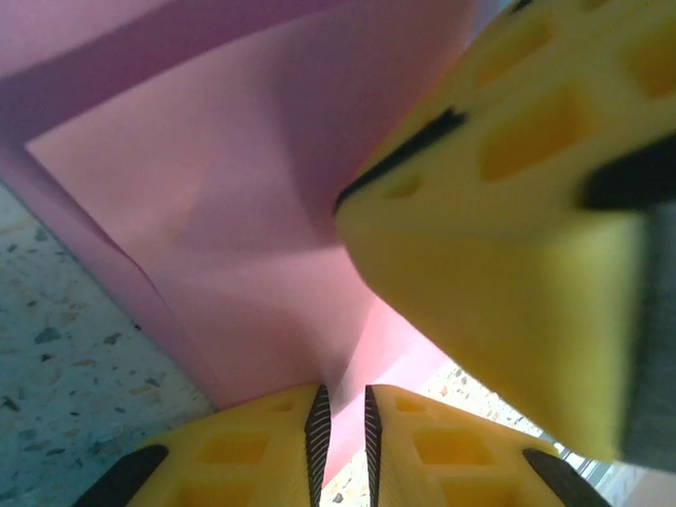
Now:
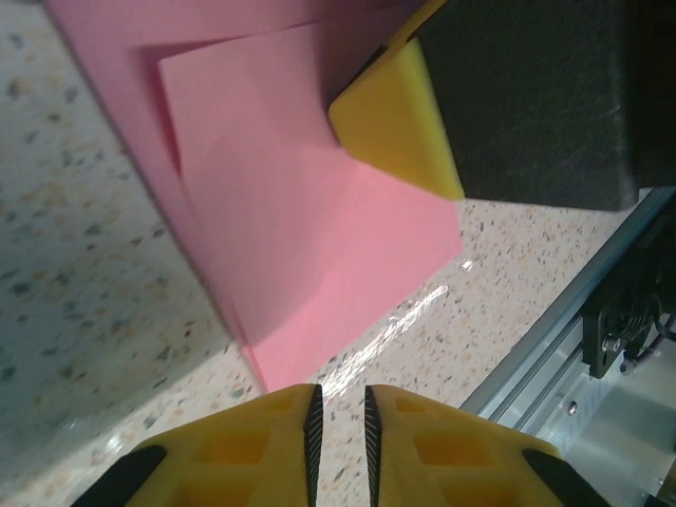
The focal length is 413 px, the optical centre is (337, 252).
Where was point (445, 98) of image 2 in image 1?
moved
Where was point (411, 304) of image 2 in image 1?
hidden
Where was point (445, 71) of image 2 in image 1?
moved
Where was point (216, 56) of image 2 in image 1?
[203, 66]
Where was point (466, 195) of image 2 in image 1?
moved
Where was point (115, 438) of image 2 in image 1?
out of view
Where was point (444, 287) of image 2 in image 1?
hidden
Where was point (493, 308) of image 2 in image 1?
hidden
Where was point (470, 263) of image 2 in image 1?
hidden
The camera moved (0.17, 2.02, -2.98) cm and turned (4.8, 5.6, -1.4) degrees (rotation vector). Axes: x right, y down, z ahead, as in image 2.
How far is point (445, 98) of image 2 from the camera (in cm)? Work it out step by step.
Match in image 1: it moved, so can't triangulate
Depth by eye ~ 7.9 cm
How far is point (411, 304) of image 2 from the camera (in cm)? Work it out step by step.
Match in image 1: hidden, so can't triangulate
Depth by eye ~ 15.3 cm
